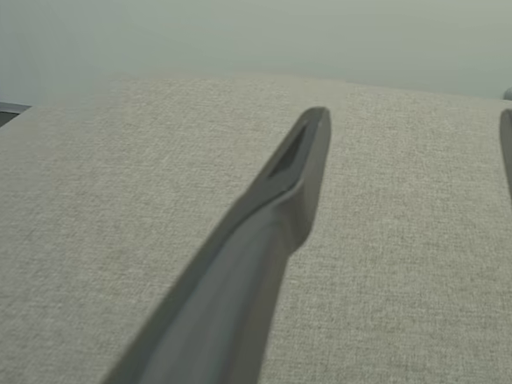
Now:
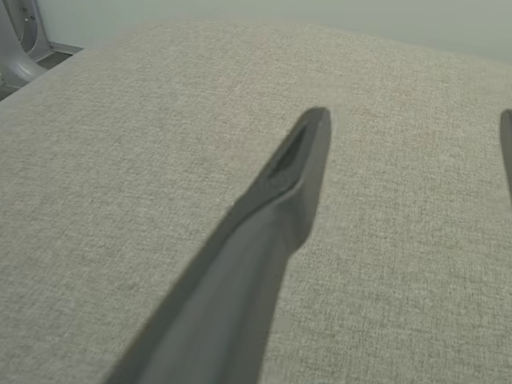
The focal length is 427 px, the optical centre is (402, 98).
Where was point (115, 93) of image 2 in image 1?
[28, 177]
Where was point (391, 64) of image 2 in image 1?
[336, 113]
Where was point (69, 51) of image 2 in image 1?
[15, 110]
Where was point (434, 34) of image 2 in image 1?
[392, 64]
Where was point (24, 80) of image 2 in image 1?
out of view
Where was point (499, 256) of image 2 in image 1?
[445, 335]
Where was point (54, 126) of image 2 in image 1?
out of view
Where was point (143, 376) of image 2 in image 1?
on the gripper
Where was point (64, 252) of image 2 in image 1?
out of view
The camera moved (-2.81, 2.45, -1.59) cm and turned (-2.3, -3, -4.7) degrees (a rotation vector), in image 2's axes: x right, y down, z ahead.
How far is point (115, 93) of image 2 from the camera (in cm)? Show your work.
Match in image 1: (28, 177)
Lens distortion: too large to triangulate
Depth ≈ 29.7 cm
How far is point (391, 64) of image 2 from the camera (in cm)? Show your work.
Match in image 1: (336, 113)
Lens distortion: small
Without the rotation = (336, 113) rotated by (2.3, 3, 4.7) degrees = (358, 91)
Shift in x = 358 - 391 = -33 px
Pixels from centre = 358 - 402 = -44 px
Depth = (focal length * move right - pixels from centre * move ahead) / shift = (427 * (-2.81) - (-44) * (-1.59)) / (-33) = (-1199.87 - 69.96) / (-33) = -1269.83 / (-33) = 38.5 cm
